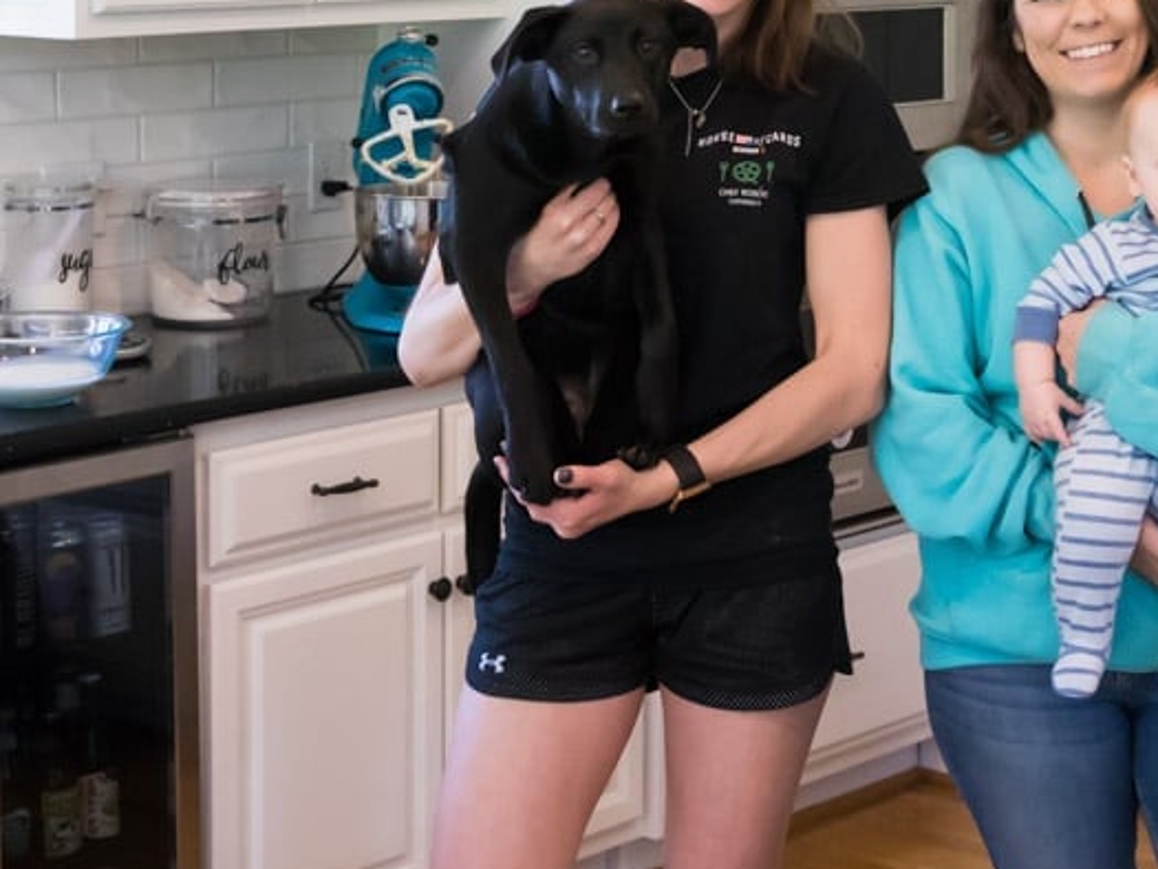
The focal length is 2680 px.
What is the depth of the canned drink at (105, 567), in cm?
335.4
